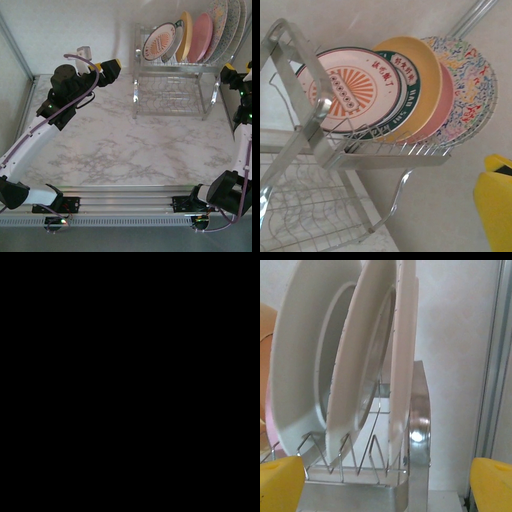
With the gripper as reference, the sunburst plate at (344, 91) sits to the left.
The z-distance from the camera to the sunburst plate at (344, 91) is 15.2 in.
